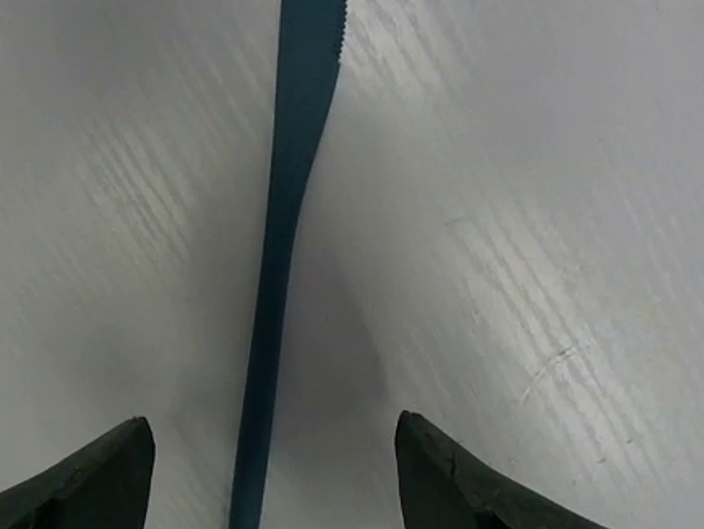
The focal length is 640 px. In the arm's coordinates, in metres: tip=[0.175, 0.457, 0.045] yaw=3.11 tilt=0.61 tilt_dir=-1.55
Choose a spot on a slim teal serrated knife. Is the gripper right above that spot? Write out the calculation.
Slim teal serrated knife: at (313, 8)
Going straight down, the gripper lands at: (279, 405)
Gap right in the image ≈ 0.010 m
Gap up in the image ≈ 0.090 m
Image right, in the arm's axes = (cos(yaw), sin(yaw)) = (cos(3.11), sin(3.11)) = (-1.000, 0.032)
Image up, in the arm's axes = (-sin(yaw), cos(yaw)) = (-0.032, -1.000)
Move = gap right · image right + gap up · image up = 0.010 · (-1.000, 0.032) + 0.090 · (-0.032, -1.000) = (-0.013, -0.090) m
Target = tip + move = (0.175, 0.457) + (-0.013, -0.090) = (0.162, 0.367) m
Distance to move = √((-0.013)² + (-0.090)²) = 0.091 m
Lined up (within 0.02 m)? 0.091 ≥ 0.02, so no
